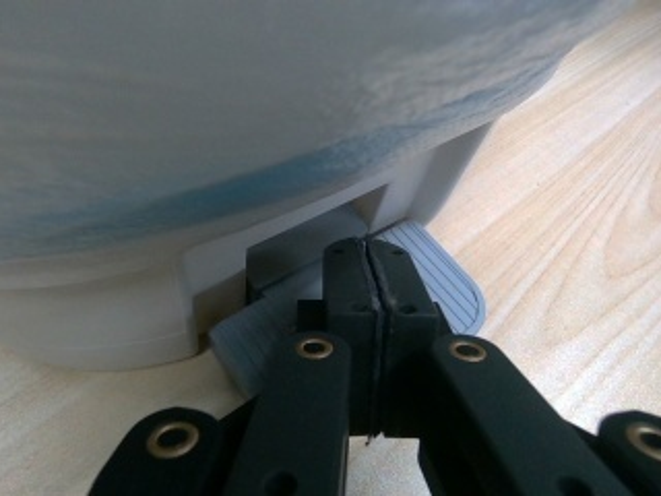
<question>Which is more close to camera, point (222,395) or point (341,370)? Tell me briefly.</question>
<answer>Between point (341,370) and point (222,395), the nearer to the camera turns out to be point (341,370).</answer>
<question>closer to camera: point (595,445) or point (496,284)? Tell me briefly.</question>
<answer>The nearer to the camera, of point (595,445) and point (496,284), is point (595,445).</answer>
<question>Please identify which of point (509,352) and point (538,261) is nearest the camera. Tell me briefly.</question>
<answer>Comparing point (509,352) with point (538,261), the nearer to the camera is point (509,352).</answer>
